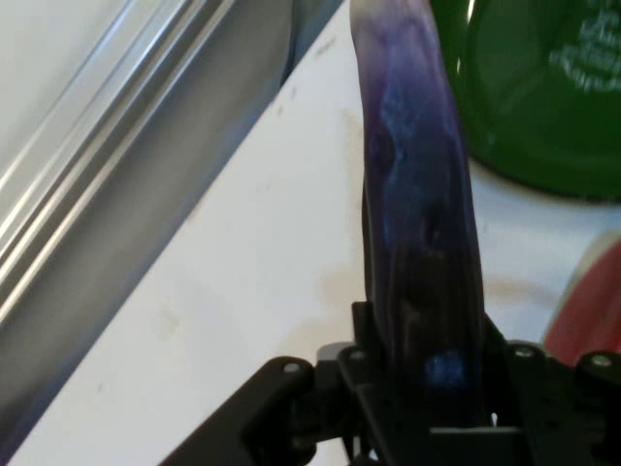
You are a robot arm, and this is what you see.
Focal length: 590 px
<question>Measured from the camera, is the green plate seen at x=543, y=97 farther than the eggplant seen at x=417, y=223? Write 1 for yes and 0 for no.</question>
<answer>1</answer>
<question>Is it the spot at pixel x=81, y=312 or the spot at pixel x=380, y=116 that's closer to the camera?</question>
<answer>spot at pixel x=380, y=116</answer>
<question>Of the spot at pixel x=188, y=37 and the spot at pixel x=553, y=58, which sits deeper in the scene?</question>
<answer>spot at pixel x=188, y=37</answer>
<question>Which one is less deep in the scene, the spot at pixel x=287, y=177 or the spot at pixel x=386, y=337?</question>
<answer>spot at pixel x=386, y=337</answer>
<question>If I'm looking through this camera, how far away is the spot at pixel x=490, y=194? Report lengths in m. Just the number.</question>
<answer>0.365</answer>
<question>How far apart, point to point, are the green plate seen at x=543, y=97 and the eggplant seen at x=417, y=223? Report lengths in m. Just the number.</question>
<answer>0.260</answer>
